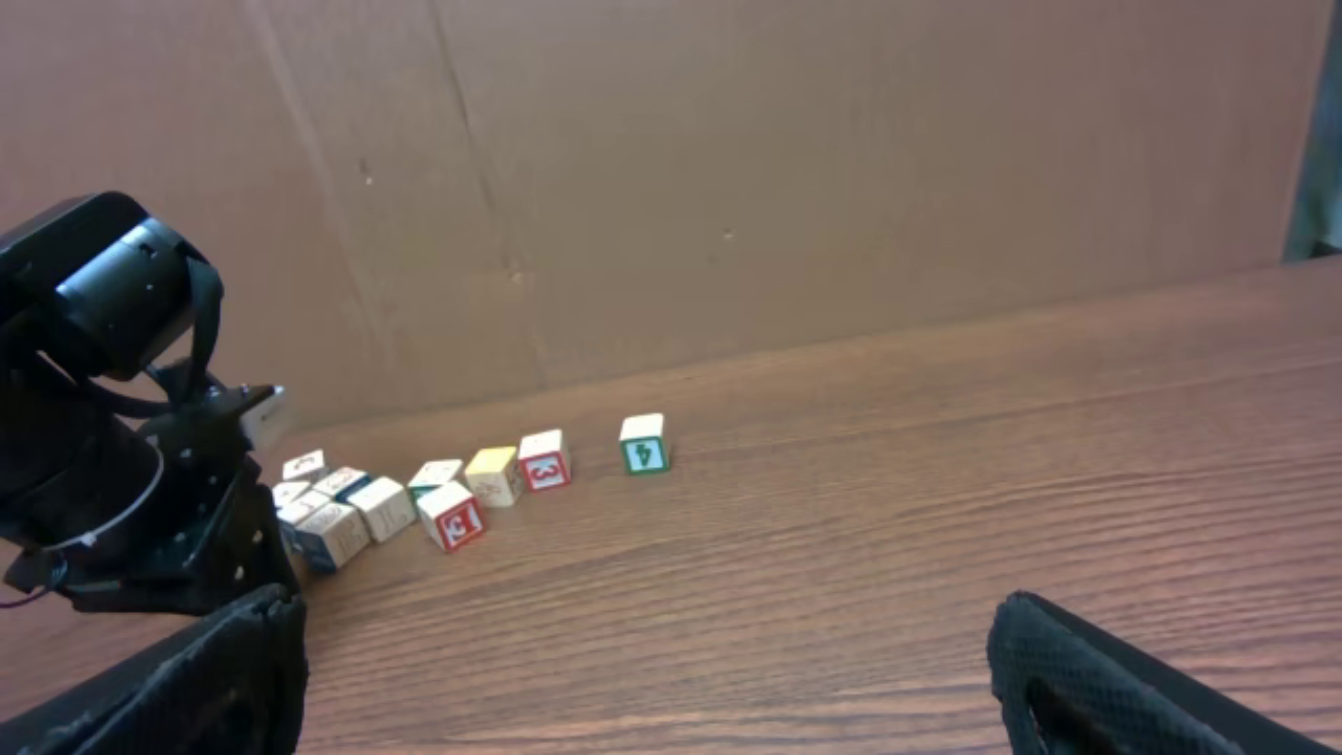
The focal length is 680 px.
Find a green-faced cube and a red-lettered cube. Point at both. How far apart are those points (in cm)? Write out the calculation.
Green-faced cube: pixel (644, 451), depth: about 47.8 cm
Red-lettered cube: pixel (542, 451), depth: about 48.0 cm
Difference in the image plane: about 7.2 cm
Depth difference = 48.0 - 47.8 = 0.2 cm
Distance = sqrt(difference in the image plane^2 + depth difference^2) = sqrt(7.2^2 + 0.2^2) = 7.2 cm
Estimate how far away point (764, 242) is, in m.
0.589
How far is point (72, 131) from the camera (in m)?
0.567
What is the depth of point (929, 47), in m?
0.520
